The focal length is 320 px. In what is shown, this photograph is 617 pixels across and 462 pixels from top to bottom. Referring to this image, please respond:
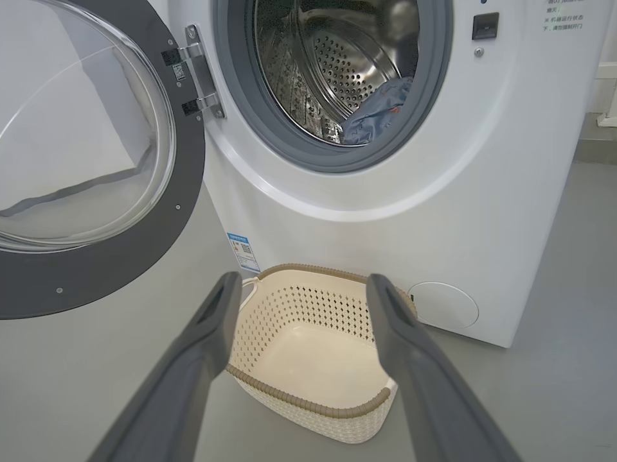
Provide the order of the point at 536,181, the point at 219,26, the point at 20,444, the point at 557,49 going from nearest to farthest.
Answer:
the point at 557,49 → the point at 536,181 → the point at 219,26 → the point at 20,444

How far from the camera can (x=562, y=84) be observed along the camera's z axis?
0.275 metres

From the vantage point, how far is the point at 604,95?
2.792 ft

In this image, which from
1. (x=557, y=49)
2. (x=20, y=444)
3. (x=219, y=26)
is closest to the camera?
(x=557, y=49)

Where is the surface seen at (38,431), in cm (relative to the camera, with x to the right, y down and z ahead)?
(-47.1, 35.2, 51.4)

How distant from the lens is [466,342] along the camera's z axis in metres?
0.522

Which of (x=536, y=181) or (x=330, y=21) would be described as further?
(x=330, y=21)

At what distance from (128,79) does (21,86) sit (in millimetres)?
123

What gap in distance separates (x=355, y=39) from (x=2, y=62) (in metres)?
0.576

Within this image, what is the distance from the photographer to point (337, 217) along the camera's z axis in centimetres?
50.8

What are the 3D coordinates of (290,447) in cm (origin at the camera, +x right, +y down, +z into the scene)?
(-2.4, 30.1, 43.6)

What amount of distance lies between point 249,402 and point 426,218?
390 millimetres

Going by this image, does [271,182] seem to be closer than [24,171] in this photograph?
No

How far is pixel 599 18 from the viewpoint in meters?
0.239

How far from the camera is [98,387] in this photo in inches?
22.53

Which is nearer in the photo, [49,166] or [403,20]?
[49,166]

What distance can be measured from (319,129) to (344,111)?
0.321ft

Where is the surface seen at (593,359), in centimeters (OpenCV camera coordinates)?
(41.5, 18.8, 46.5)

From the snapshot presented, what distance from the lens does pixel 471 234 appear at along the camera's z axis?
0.402 meters

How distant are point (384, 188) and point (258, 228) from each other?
0.279 meters

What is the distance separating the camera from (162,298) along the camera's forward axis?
0.756 metres

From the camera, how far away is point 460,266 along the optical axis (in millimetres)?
439

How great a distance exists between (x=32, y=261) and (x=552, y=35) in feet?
1.823
